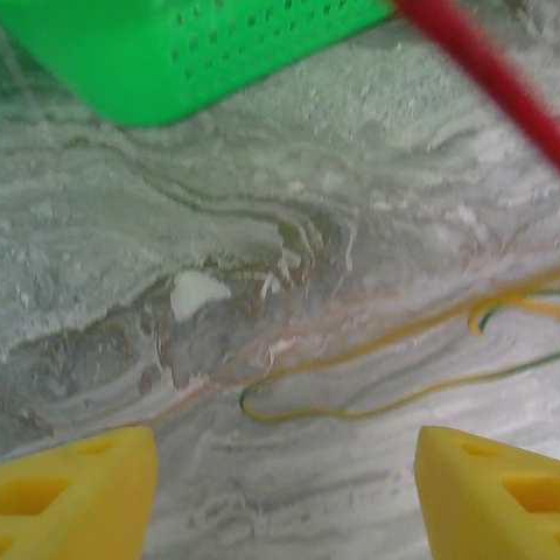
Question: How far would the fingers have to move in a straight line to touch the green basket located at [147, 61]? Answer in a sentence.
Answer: The gap from the gripper tips to the green basket located at [147, 61] is around 12.9 centimetres.

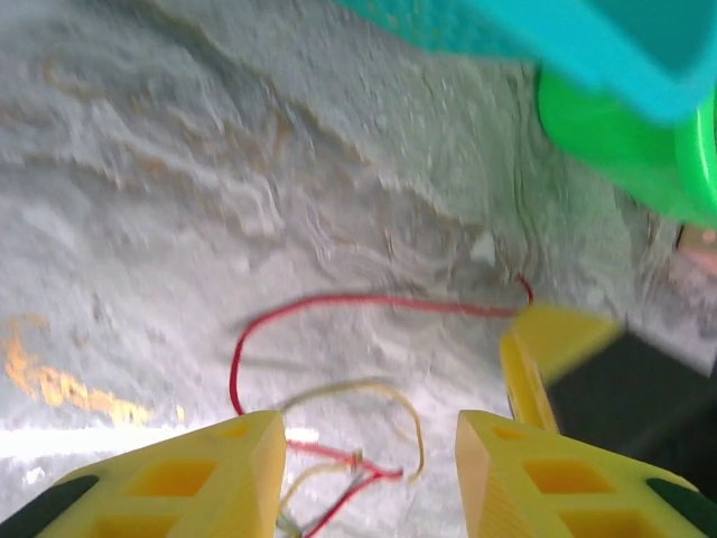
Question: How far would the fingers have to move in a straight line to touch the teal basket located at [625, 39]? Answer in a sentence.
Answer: The gap from the gripper tips to the teal basket located at [625, 39] is around 11.3 centimetres.

